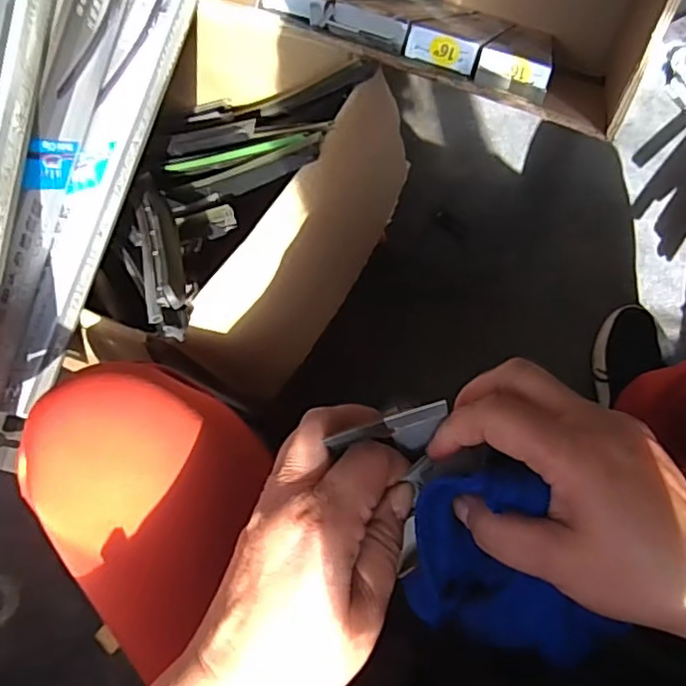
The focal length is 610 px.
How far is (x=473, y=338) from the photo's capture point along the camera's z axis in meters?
0.776

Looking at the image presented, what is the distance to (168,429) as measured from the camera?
1.227 ft

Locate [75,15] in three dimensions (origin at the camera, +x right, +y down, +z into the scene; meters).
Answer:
(-0.191, -0.238, 0.465)

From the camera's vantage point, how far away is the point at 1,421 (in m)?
0.445

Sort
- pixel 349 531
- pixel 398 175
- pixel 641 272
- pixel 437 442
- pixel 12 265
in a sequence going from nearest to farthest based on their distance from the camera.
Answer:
pixel 349 531 → pixel 437 442 → pixel 12 265 → pixel 398 175 → pixel 641 272

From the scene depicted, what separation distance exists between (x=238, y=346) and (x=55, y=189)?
17.5cm

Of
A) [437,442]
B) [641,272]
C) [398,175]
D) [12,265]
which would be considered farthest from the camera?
[641,272]

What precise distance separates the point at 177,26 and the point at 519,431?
46.5 cm

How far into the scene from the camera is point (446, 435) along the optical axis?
25.3cm

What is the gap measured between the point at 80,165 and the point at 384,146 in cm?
26.2

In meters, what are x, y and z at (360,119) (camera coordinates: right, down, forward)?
(0.018, -0.189, 0.520)

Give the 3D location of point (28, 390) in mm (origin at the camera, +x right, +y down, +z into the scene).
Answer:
(-212, 33, 443)

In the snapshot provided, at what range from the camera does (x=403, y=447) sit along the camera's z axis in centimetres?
27.1

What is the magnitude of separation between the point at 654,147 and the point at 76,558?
0.874 m

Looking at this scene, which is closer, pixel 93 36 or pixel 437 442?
pixel 437 442

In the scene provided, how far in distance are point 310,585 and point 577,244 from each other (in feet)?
2.444

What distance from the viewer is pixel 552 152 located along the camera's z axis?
0.871 meters

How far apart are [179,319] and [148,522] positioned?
147mm

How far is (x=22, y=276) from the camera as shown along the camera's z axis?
452 mm

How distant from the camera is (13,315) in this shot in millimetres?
446

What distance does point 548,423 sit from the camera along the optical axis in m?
0.221

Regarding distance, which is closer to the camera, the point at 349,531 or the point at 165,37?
the point at 349,531
